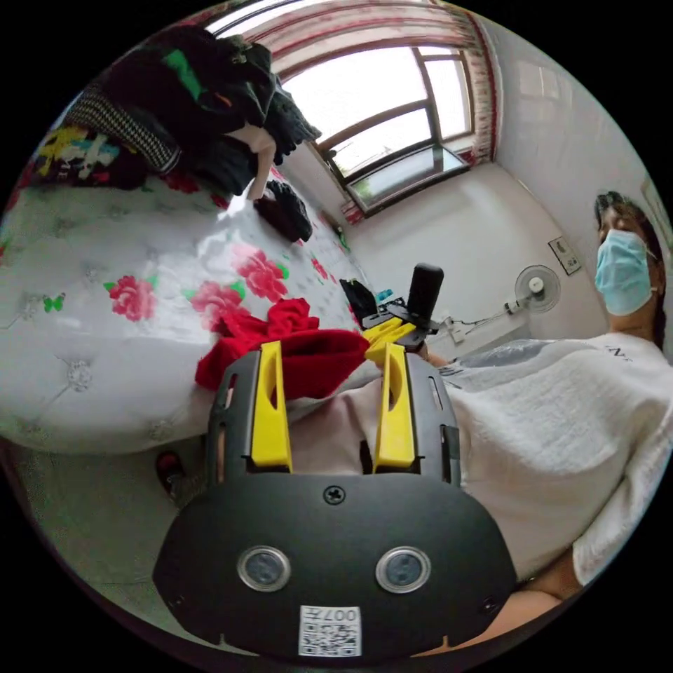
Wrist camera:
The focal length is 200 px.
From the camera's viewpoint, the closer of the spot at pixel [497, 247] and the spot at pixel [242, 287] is the spot at pixel [242, 287].
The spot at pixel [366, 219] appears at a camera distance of 279 centimeters.
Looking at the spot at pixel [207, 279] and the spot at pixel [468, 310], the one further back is the spot at pixel [468, 310].
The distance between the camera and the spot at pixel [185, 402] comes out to 27 centimeters.
